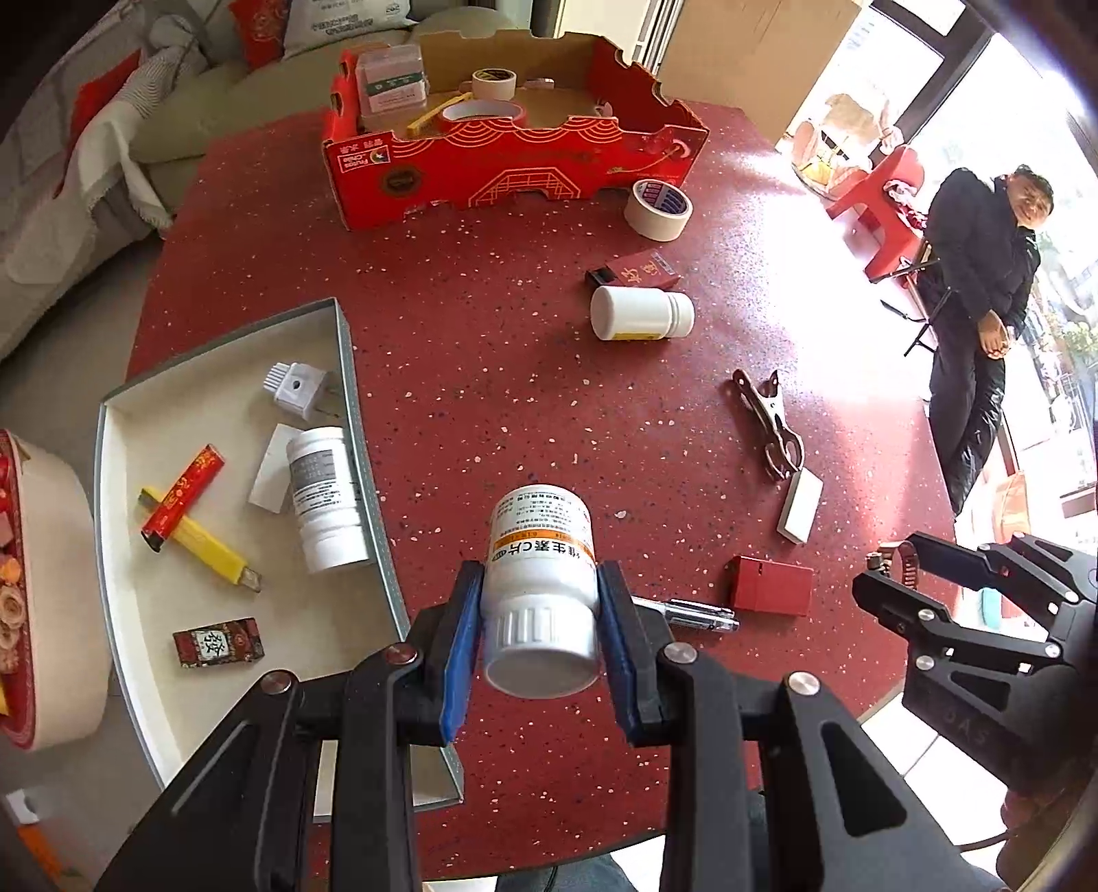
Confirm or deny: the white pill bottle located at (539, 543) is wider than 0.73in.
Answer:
Yes
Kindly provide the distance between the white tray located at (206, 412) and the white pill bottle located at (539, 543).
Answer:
10.1in
